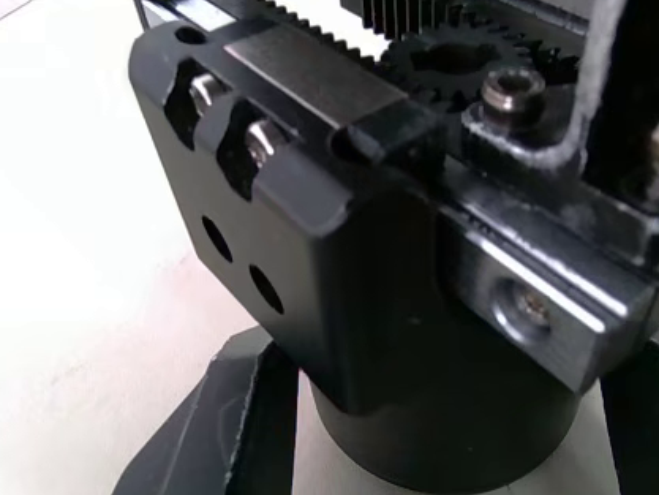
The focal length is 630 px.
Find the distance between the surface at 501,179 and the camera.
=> 59 mm.
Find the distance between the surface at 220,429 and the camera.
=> 64 mm.
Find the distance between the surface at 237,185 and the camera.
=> 67 mm.
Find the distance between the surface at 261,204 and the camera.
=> 62 mm.
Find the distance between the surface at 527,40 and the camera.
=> 70 mm.
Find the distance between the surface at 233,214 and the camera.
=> 70 mm.
